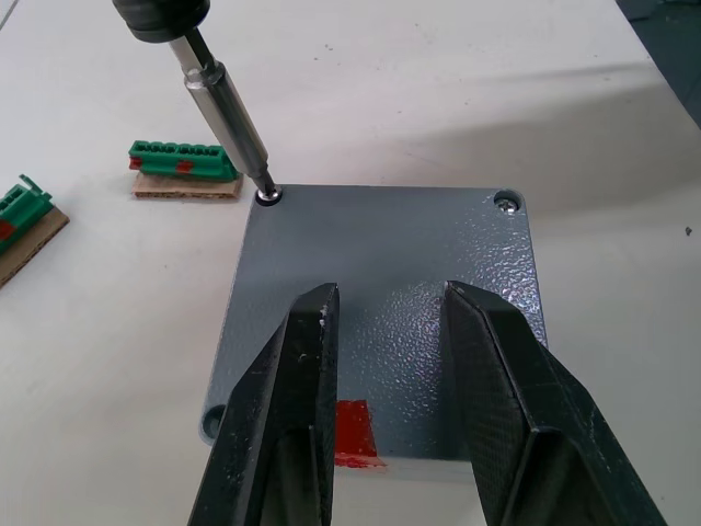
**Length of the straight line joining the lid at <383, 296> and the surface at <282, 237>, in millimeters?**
About 31 mm.

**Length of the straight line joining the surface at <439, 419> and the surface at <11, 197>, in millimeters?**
About 200 mm.

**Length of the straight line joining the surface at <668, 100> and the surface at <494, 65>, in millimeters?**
About 95 mm.

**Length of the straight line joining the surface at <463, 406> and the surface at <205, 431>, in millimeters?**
About 55 mm.

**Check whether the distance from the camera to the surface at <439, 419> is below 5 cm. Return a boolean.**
False

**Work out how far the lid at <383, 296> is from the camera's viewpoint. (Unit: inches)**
Maybe 4.2 in.

